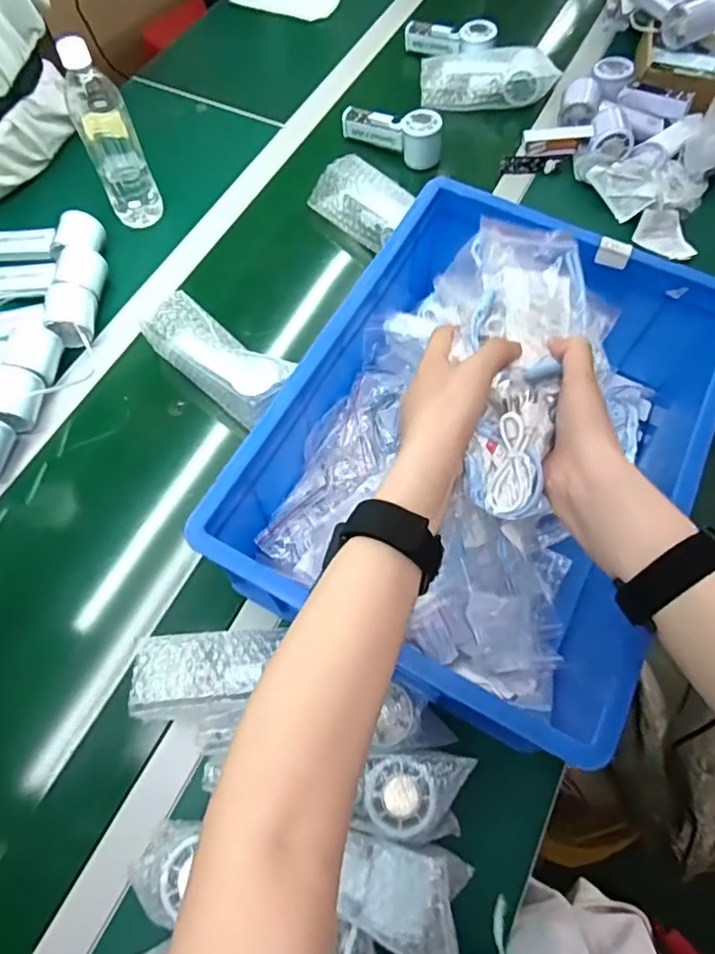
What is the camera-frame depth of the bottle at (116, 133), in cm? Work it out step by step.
Opposite edges: (68, 35), (144, 228)
Physical span across the view ~ 26.3 cm
Apparent span = sqrt((144 - 68)**2 + (228 - 35)**2) = 207 px
Focal length ~ 570 px
Depth = focal length * physical span / apparent span = 570 * 26.3 / 207 = 72.4 cm
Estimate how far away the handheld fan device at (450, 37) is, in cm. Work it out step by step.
Opposite edges: (404, 39), (497, 36)
Physical span across the view ~ 15.3 cm
Apparent span = sqrt((497 - 404)**2 + (39 - 36)**2) = 93 px
Depth = focal length * physical span / apparent span = 570 * 15.3 / 93 = 93.8 cm
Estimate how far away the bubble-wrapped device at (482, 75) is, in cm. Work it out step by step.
Opposite edges: (419, 83), (560, 74)
Physical span across the view ~ 22.5 cm
Apparent span = sqrt((560 - 419)**2 + (83 - 74)**2) = 141 px
Depth = focal length * physical span / apparent span = 570 * 22.5 / 141 = 91.0 cm
